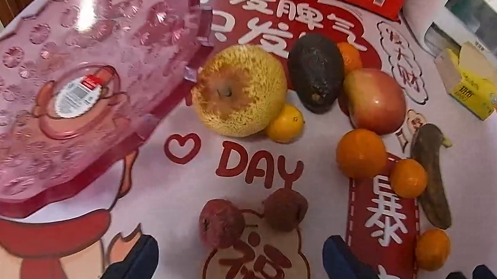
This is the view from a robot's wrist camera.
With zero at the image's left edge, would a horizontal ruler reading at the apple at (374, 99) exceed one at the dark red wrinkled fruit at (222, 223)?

Yes.

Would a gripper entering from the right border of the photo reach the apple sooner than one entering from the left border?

Yes.

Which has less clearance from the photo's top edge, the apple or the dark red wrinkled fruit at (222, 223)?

The apple.

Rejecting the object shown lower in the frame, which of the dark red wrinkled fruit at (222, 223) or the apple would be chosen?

The apple.

